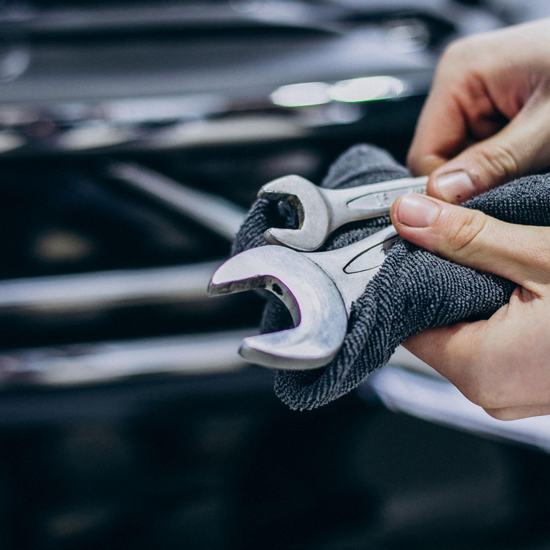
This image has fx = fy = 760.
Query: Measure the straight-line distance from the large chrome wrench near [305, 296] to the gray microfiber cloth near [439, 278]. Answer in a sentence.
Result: Between the large chrome wrench near [305, 296] and the gray microfiber cloth near [439, 278], the distance is 66 mm.
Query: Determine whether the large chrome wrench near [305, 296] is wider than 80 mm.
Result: Nope
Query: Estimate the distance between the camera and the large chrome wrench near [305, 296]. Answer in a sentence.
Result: From where the picture was taken, the large chrome wrench near [305, 296] is about 339 mm away.
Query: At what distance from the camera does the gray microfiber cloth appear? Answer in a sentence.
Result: The gray microfiber cloth has a depth from the camera of 357 mm.
